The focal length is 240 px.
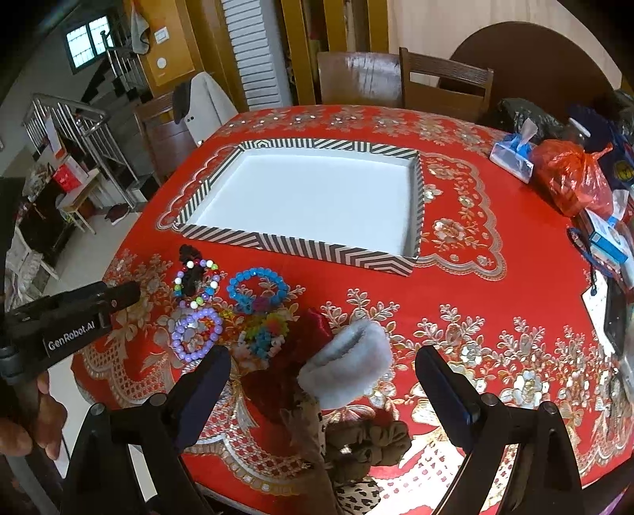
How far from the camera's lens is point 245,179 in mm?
389

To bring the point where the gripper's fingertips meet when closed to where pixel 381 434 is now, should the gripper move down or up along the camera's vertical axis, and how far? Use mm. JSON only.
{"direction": "down", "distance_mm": 85}

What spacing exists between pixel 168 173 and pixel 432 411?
128.4 centimetres

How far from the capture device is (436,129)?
0.456 m

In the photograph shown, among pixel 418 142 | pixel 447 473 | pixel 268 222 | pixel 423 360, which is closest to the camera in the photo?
pixel 423 360

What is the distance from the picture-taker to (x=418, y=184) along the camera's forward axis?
1.024 ft

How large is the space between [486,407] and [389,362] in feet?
0.410

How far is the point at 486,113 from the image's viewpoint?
0.654 m

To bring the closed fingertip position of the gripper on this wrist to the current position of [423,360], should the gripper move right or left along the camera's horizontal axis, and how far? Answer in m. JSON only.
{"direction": "right", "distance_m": 0.048}

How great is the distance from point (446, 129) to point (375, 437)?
639mm

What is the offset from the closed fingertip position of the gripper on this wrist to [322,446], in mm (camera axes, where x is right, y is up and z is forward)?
(1, -98, 38)

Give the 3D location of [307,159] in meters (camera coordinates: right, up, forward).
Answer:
(-0.021, 0.219, 0.398)

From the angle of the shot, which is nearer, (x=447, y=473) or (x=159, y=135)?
(x=447, y=473)

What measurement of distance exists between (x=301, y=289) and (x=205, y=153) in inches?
18.18

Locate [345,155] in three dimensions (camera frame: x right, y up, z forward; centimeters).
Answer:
(4.5, 21.9, 38.3)

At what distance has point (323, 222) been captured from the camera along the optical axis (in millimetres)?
317

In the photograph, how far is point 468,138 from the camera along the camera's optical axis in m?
0.435

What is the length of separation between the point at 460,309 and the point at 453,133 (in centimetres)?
46.9

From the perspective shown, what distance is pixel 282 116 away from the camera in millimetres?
546

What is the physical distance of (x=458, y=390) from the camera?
7.5 centimetres

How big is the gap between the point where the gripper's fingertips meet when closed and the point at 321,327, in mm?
84

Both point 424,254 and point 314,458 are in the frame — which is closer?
point 314,458

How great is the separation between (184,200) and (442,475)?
0.553 metres

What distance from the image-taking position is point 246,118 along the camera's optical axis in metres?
0.577

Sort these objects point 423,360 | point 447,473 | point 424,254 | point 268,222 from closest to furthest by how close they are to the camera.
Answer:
point 423,360, point 447,473, point 424,254, point 268,222

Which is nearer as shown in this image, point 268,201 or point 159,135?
point 268,201

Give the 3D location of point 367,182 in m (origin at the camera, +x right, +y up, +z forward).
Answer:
(0.074, 0.152, 0.351)
